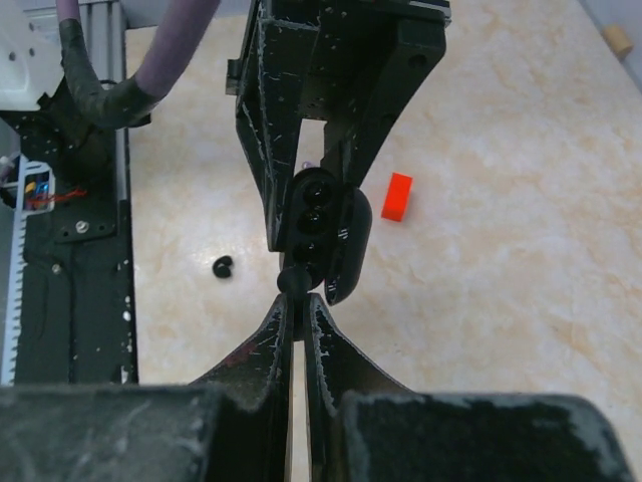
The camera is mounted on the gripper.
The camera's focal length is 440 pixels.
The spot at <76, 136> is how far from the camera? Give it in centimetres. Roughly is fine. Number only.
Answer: 44
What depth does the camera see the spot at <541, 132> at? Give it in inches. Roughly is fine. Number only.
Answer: 23
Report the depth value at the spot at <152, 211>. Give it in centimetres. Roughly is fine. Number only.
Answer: 51
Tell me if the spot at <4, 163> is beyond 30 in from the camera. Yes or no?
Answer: no
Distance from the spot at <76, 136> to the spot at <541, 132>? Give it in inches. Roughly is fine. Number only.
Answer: 22
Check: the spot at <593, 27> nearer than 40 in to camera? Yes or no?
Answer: yes
